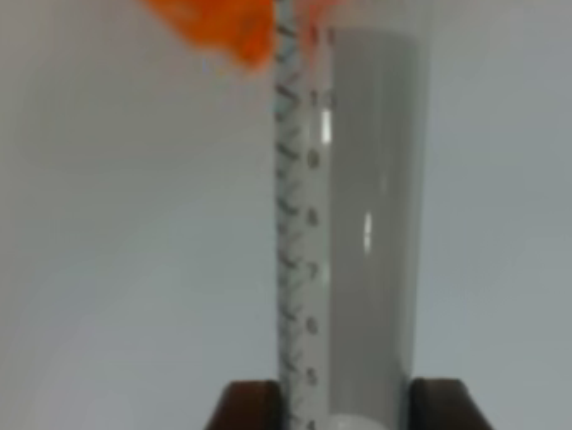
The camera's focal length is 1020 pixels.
From the lens, pixel <228, 81> is about 30.7 cm away.
The camera sees pixel <19, 268> at a depth of 32.2 cm.
The photo places pixel <510, 148> at a depth of 29.0 cm.
